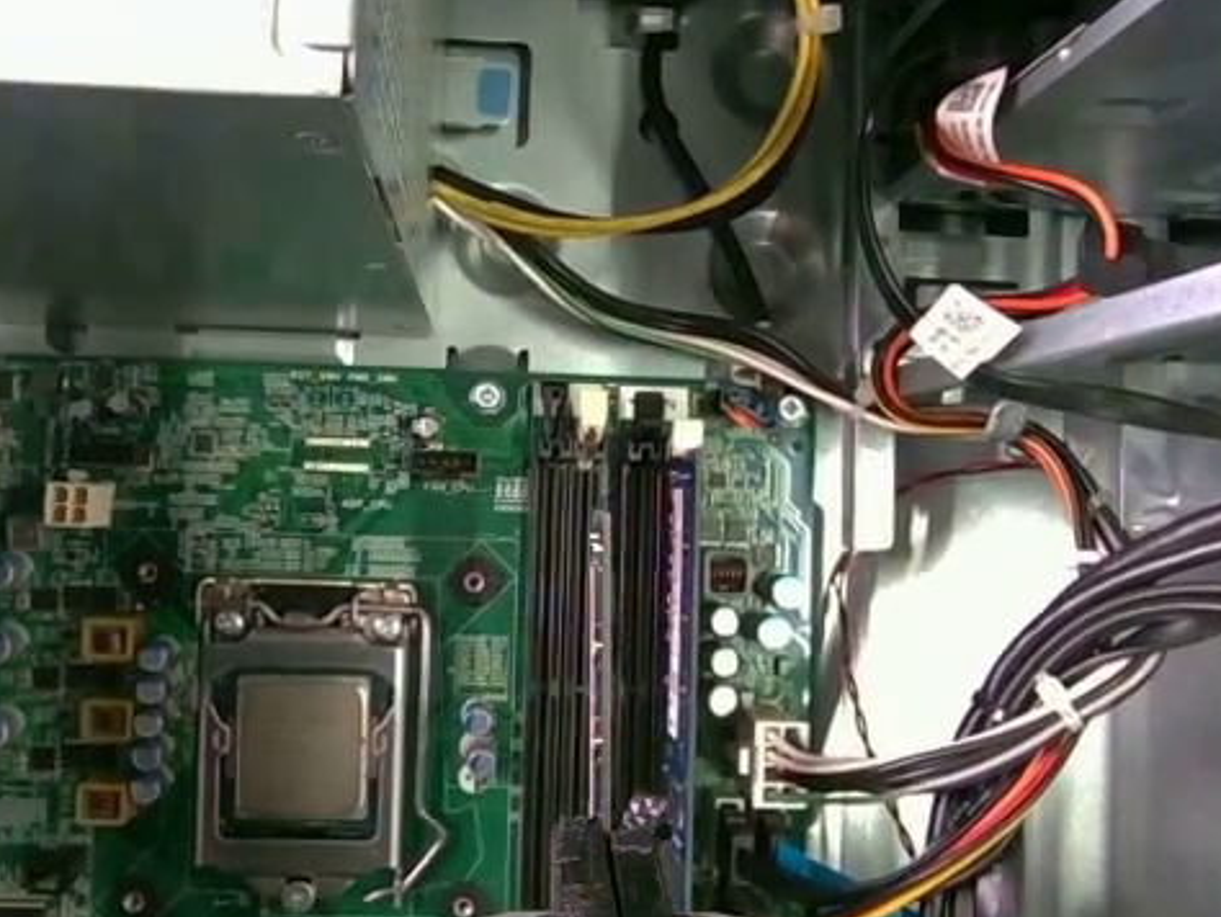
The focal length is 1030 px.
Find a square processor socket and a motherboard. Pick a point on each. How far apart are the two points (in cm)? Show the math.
Square processor socket: at (310, 719), depth ≈ 22.9 cm
Motherboard: at (179, 678), depth ≈ 23.2 cm
Offset across the image ≈ 3.2 cm
Depth offset = 23.2 - 22.9 = 0.3 cm
Straight-line distance = sqrt(offset across the image^2 + depth offset^2) = sqrt(3.2^2 + 0.3^2) = 3.2 cm
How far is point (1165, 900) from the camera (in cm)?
26.5
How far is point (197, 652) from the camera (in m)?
0.233
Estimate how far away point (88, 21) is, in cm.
9.8
